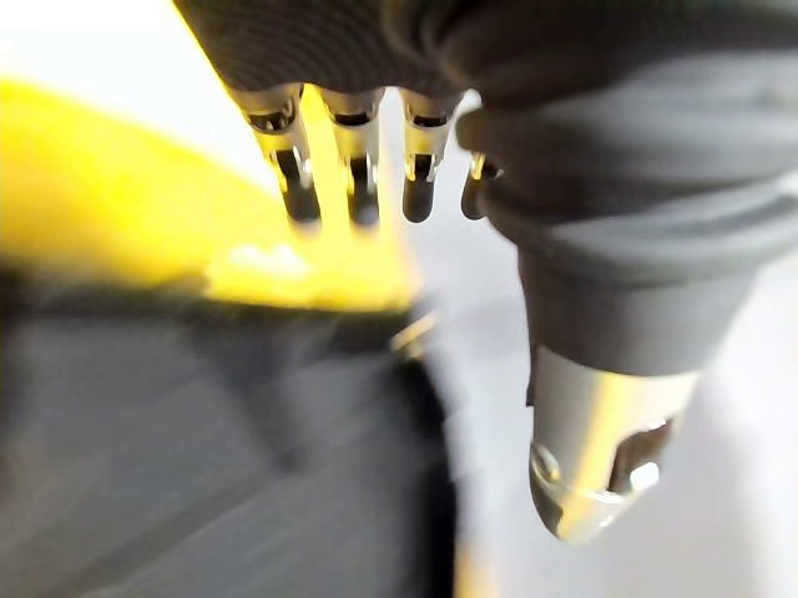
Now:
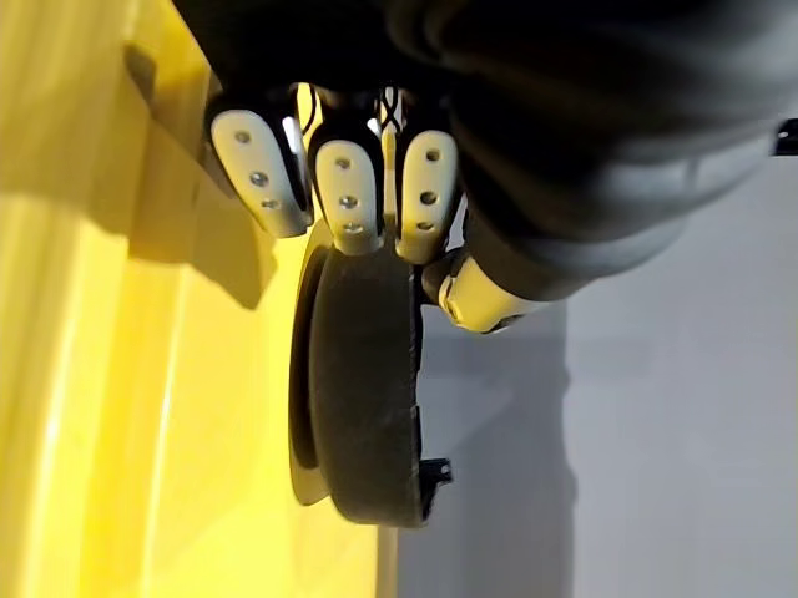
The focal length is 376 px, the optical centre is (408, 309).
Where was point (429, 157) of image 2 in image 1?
moved
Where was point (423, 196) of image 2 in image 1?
moved
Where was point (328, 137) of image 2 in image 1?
moved
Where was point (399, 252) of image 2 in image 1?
moved
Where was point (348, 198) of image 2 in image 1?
moved
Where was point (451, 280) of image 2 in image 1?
moved
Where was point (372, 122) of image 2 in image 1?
moved
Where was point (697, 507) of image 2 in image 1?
out of view
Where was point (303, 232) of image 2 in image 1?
moved
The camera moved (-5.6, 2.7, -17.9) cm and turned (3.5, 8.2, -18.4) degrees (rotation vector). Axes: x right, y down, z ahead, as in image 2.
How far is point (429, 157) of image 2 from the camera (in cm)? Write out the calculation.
In image 1: it moved, so can't triangulate
Depth by eye: about 8.2 cm
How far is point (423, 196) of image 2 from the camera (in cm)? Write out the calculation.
In image 1: it moved, so can't triangulate
Depth by eye: about 9.3 cm
